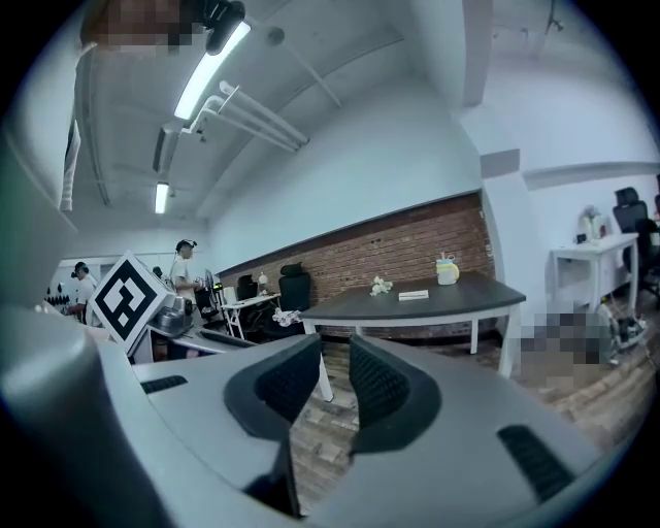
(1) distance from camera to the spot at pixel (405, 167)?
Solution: Roughly 4.1 ft.
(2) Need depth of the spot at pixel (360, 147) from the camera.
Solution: Close to 4.8 ft.
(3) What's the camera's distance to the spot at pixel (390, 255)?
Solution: 5.0 ft from the camera.
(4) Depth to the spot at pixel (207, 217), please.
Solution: Close to 12.4 ft.
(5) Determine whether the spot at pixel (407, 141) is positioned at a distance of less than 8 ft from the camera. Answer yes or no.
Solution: Yes.
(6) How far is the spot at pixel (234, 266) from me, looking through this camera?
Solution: It's about 10.1 ft away.
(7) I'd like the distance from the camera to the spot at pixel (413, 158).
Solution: 3.9 ft from the camera.
